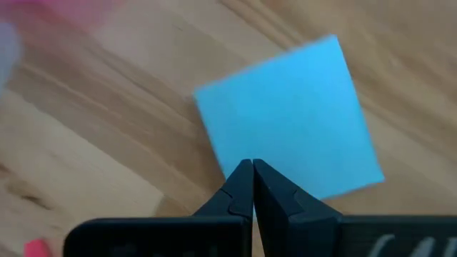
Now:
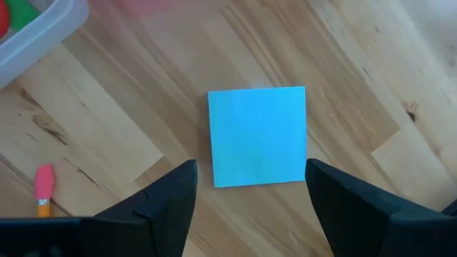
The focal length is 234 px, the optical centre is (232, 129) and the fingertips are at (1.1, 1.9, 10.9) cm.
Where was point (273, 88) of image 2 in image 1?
[288, 54]
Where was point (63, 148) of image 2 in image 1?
[49, 214]
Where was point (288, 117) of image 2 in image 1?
[323, 89]
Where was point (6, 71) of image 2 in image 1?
out of view
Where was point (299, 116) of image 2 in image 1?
[341, 81]
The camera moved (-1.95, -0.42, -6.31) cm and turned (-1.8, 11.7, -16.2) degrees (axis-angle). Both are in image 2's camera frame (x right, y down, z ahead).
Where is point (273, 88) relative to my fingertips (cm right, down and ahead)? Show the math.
In image 1: (288, 54)
Lens distortion: small
Without the rotation = (288, 54) rotated by (1.8, -11.7, 16.2) degrees = (259, 60)
Disparity in y = 60 - 88 = -28 px
Pixels from centre = 60 - 129 = -69 px
Depth = (focal length × move down - pixels from centre × move ahead) / disparity = (234 × (-0.42) - (-69) × (-6.31)) / (-28) = (-98.28 - 435.39) / (-28) = -533.67 / (-28) = 19.1 cm
Right of the camera = (x - centre x) × depth / focal length = (273 - 232) × 19.1 / 234 = 3.3 cm
Down from the camera = (y - centre y) × depth / focal length = (88 - 129) × 19.1 / 234 = -3.3 cm
Offset = (right, down, depth) - fingertips = (3.3, -3.3, 19.1) - (1.1, 1.9, 10.9) = (2.2, -5.2, 8.2) cm
Between the fingers? no
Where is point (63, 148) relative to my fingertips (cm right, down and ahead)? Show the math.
In image 1: (49, 214)
Lens distortion: small
Without the rotation = (49, 214) rotated by (1.8, -11.7, 16.2) degrees = (-63, 150)
Disparity in x = -63 - 63 = -126 px
Pixels from centre = -63 - 232 = -295 px
Depth = (focal length × move right - pixels from centre × move ahead) / disparity = (234 × (-1.95) - (-295) × (-6.31)) / (-126) = (-456.3 - 1861.45) / (-126) = -2317.75 / (-126) = 18.4 cm
Right of the camera ≈ -13.5 cm
Down from the camera ≈ 1.5 cm
Offset = (right, down, depth) - fingertips = (-13.5, 1.5, 18.4) - (1.1, 1.9, 10.9) = (-14.6, -0.4, 7.5) cm
Between the fingers? no
